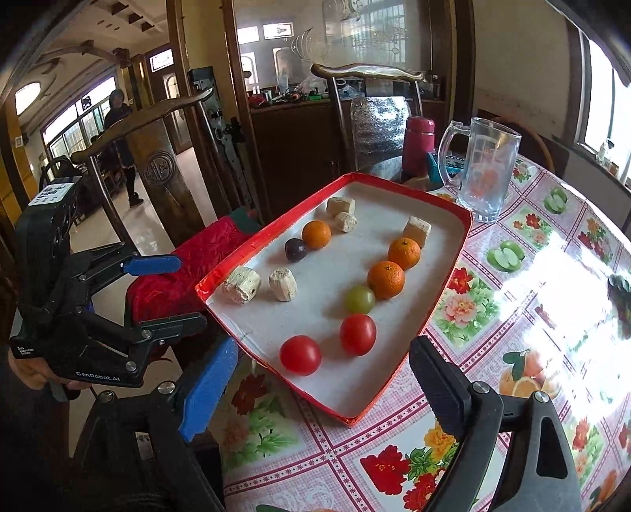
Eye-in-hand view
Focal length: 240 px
**Teleop here, how wide is the red tomato at <301, 356> so I can set the jaws, in centimetres?**
3.3 centimeters

**How far into the scene is the red tomato at <301, 356>, counting from the camera, in centimetres?**
17.2 centimeters

**camera to the tray distance pls
Measure in centimetres.**
17.7 centimeters

**how far apart the tray at <347, 384> and the red tomato at <301, 356>
Measure in centimetres.**
4.5 centimeters

